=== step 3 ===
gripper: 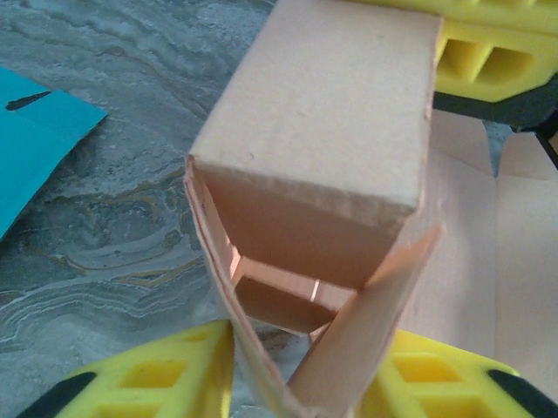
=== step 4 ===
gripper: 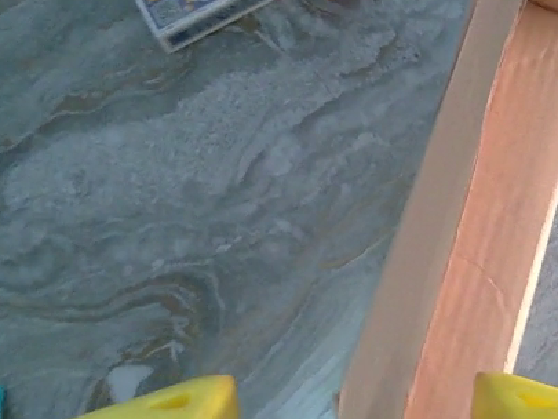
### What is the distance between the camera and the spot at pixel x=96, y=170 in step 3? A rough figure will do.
15cm

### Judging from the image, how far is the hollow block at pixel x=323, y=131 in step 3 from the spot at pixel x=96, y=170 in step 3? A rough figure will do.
13cm

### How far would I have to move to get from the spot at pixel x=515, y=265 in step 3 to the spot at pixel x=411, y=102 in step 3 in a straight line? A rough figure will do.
19cm

